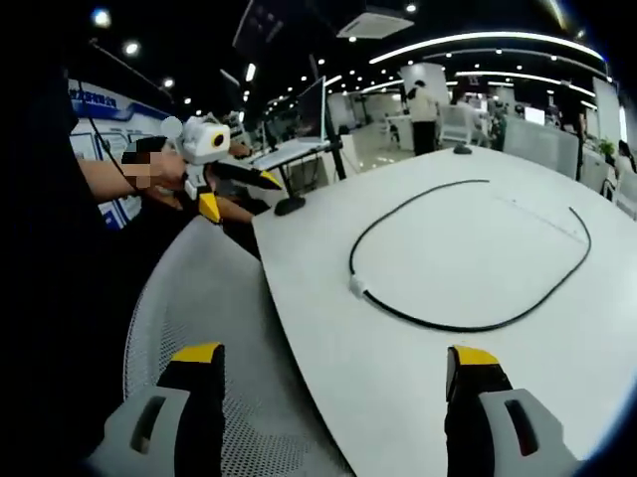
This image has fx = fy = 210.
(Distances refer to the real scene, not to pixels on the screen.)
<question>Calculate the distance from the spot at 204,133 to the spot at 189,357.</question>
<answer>0.314m</answer>
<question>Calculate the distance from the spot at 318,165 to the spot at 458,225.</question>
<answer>2.102m</answer>
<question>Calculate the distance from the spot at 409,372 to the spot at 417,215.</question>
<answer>0.334m</answer>
